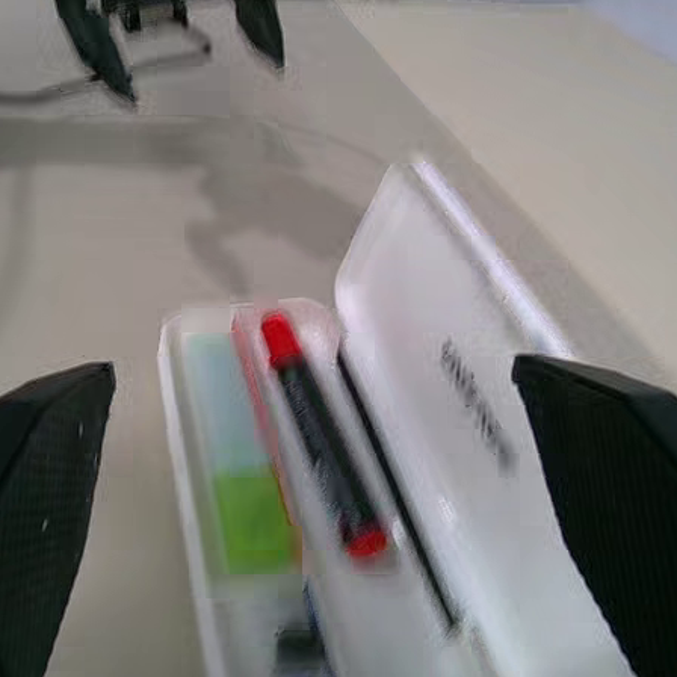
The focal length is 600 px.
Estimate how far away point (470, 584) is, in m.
0.211
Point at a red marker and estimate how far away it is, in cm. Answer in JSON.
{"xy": [363, 537], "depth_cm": 22.0}
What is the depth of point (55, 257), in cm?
32.7
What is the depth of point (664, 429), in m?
0.067
